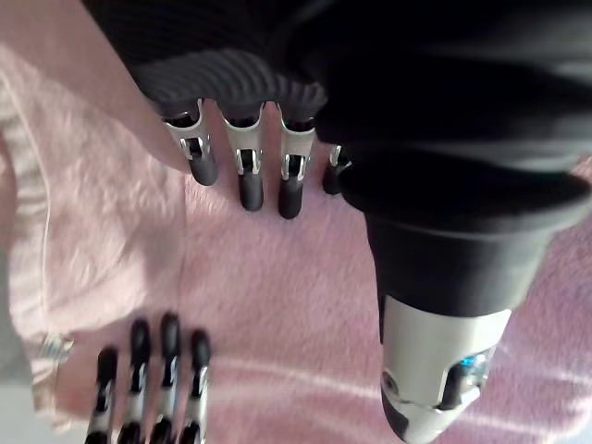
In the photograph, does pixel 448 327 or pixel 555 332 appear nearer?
pixel 448 327

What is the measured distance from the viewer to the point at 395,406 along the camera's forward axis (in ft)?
0.296

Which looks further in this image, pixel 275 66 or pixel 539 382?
pixel 539 382

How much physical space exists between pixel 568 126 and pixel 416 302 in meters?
0.040

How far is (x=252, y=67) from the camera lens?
6.8 centimetres

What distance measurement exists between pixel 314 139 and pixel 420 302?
0.315ft

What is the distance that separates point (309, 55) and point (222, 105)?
0.172ft

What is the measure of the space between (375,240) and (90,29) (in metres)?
0.184

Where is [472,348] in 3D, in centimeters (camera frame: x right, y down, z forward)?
(4.0, 2.8, 6.6)

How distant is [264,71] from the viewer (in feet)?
0.230

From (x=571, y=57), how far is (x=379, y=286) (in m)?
0.057

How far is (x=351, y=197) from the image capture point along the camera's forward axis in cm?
6.1

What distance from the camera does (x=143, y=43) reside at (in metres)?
0.062

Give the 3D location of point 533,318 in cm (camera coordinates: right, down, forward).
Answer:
(13.2, 5.0, 16.1)

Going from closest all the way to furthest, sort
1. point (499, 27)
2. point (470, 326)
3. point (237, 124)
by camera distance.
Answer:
point (499, 27) < point (470, 326) < point (237, 124)

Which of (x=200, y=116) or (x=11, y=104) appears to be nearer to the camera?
(x=200, y=116)

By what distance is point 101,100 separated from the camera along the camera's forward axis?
16.6 centimetres

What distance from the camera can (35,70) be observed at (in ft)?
0.508

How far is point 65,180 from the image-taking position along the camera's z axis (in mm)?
176

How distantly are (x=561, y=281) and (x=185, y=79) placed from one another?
0.676ft

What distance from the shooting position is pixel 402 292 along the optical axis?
6.4cm

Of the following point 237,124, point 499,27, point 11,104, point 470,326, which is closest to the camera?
point 499,27

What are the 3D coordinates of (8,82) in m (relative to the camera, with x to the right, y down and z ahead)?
(-0.165, -0.083, 0.152)
